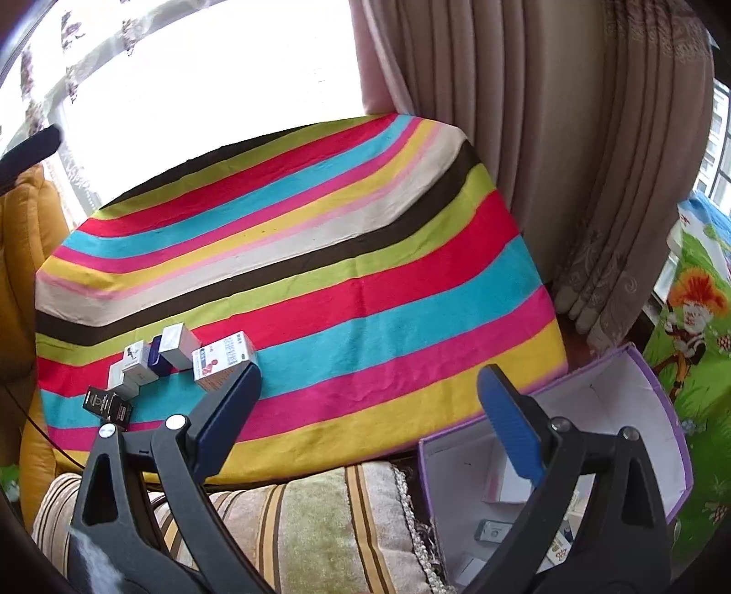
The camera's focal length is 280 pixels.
**Question:** How far from the camera would you say the spot at (143, 204) is in centimetres?
**Answer:** Its depth is about 49.7 centimetres.

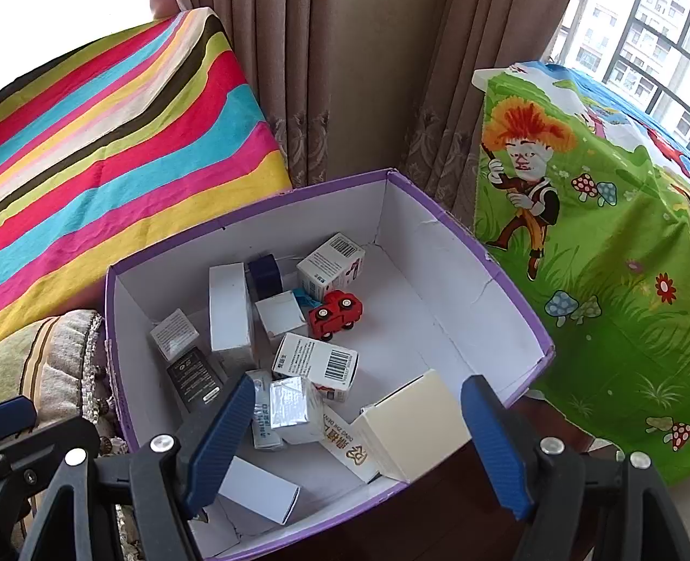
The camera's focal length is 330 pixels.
**Question:** How far from the camera would you say the spot at (393, 248) is in centimetres?
**Answer:** Its depth is about 38.4 centimetres.

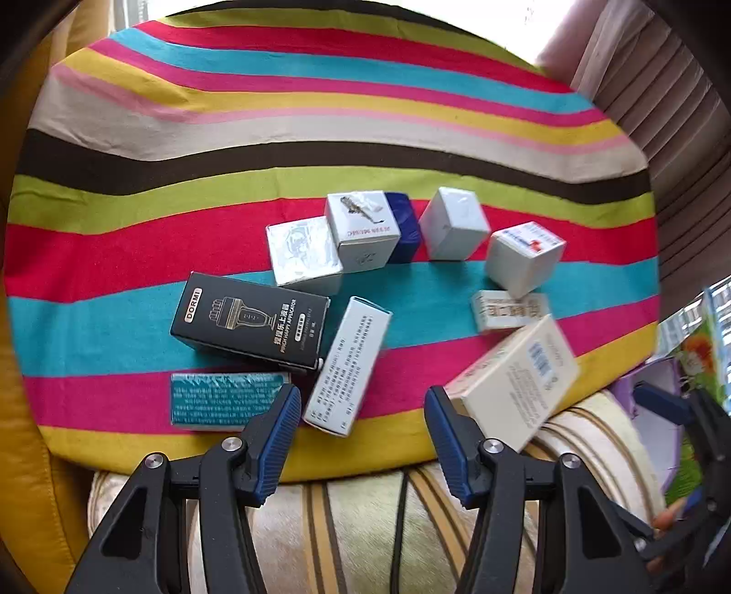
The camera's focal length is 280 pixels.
**Question:** How far from the camera would you say the spot at (422, 217) is in centimetres?
**Answer:** Its depth is about 21.4 centimetres.

